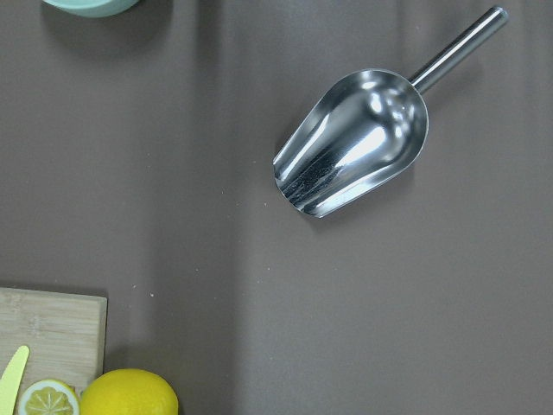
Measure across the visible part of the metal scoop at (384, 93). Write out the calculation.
Physical span ≈ 7.9 cm
Endpoints: (362, 70), (426, 135)
Span in the image = sqrt((426 - 362)^2 + (135 - 70)^2) = 91 px
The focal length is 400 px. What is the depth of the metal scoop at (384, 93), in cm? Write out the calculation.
Distance = focal length * physical span / span in the image = 400 * 7.9 / 91 = 34.7 cm
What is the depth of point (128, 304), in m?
0.393
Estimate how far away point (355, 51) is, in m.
0.387
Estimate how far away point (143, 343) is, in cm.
39.2
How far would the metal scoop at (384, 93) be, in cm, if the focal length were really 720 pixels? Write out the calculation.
Distance = focal length * physical span / span in the image = 720 * 7.9 / 91 = 62.5 cm
